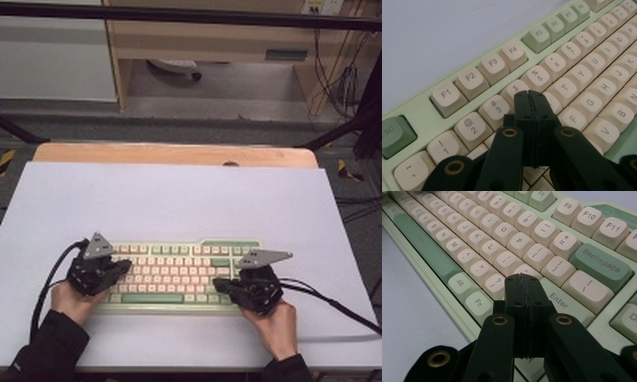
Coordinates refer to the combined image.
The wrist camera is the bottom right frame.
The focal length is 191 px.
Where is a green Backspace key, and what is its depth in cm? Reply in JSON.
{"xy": [600, 260], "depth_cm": 12.3}
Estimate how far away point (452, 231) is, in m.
0.182
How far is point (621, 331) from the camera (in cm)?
10.6
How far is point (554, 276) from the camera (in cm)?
12.9
